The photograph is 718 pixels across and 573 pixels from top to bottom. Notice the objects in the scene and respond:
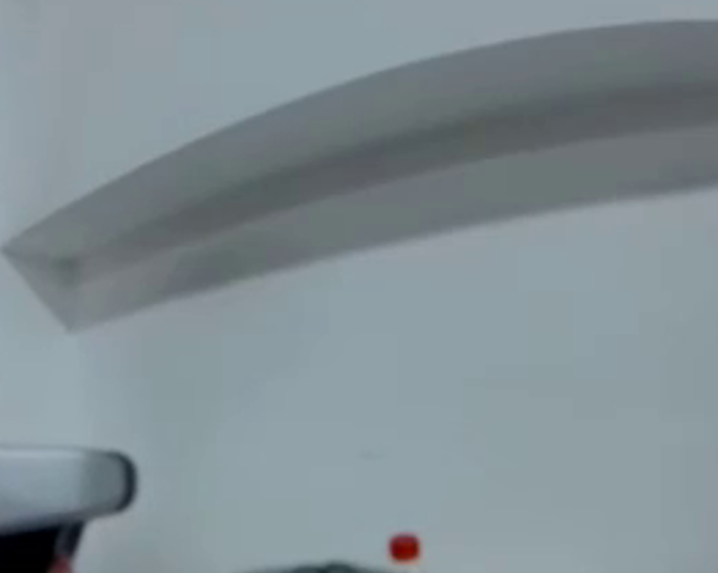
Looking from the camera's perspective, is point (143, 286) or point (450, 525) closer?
point (450, 525)

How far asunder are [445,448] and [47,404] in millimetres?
690

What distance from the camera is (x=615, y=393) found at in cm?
47.5

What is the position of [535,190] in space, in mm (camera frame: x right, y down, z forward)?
(238, -133, 552)

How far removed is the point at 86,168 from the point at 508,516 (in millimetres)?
767

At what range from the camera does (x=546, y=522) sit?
45.7 centimetres

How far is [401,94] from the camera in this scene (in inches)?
19.81

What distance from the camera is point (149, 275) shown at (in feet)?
2.22

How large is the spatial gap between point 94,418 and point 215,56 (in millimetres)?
644

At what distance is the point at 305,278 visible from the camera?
1.979 ft

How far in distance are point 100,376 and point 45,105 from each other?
20.15 inches

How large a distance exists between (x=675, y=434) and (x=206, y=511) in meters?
0.69

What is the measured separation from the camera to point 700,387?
45.0 cm

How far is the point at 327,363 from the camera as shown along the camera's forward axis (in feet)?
1.87

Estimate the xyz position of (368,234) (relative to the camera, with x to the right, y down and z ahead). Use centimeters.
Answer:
(1.4, -7.4, 59.4)

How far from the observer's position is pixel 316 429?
1.816 feet

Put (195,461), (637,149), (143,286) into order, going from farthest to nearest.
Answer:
(143,286), (195,461), (637,149)

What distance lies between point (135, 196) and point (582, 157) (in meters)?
0.64

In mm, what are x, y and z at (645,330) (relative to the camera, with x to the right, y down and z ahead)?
(367, 43, 482)

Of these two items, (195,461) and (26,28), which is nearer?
(195,461)

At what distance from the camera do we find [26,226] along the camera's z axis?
56.3cm

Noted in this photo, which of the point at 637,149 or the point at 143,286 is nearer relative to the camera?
the point at 637,149

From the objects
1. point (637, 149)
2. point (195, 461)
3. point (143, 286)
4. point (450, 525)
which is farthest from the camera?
point (143, 286)
